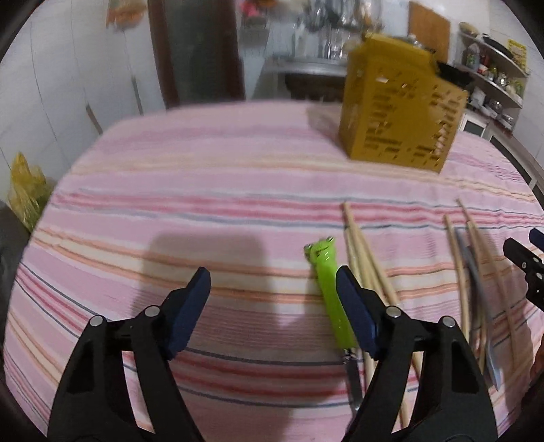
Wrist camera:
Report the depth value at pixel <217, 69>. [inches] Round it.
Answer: Its depth is about 46 inches.
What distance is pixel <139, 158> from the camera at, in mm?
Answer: Approximately 244 millimetres.
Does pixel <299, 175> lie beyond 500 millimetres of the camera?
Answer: No.
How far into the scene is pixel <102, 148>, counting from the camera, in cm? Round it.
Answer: Roughly 28 centimetres.
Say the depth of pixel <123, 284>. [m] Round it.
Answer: About 0.13 metres from the camera.
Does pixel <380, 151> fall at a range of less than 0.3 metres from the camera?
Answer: Yes.
